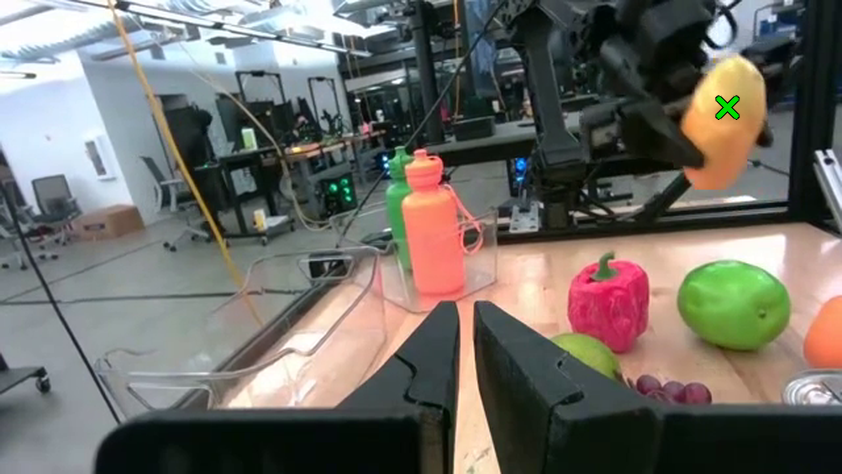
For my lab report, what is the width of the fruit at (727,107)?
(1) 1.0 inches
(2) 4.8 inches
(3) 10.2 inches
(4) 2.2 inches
4
